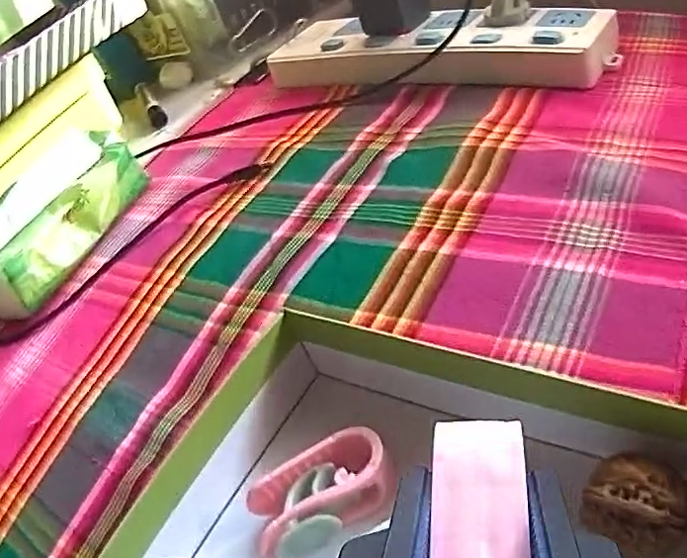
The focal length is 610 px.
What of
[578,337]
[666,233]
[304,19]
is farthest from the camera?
[304,19]

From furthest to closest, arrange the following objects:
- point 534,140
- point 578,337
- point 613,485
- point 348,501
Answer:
point 534,140
point 578,337
point 348,501
point 613,485

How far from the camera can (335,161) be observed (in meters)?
0.342

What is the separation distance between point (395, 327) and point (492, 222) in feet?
0.220

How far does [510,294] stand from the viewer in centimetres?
22.1

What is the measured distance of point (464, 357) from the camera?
0.165 m

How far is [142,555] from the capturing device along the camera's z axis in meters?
0.168

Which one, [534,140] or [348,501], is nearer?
[348,501]

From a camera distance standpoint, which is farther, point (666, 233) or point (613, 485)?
point (666, 233)

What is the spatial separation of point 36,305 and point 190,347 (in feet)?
0.452

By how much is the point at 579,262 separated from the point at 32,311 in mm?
304

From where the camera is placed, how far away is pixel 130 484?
22.3 cm

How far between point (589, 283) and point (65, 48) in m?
0.415

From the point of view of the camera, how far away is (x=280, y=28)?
581 mm

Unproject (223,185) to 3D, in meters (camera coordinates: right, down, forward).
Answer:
(-0.074, -0.057, 0.366)

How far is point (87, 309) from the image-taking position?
0.327m

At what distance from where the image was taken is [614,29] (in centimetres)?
33.7

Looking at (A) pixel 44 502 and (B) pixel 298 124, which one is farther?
(B) pixel 298 124

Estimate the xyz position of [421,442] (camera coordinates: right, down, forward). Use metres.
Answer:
(0.024, 0.052, 0.187)

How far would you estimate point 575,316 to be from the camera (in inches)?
8.02

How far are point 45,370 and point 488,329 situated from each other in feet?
0.775

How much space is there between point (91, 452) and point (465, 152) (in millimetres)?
228

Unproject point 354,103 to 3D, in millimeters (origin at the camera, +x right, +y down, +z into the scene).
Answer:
(4, -117, 397)
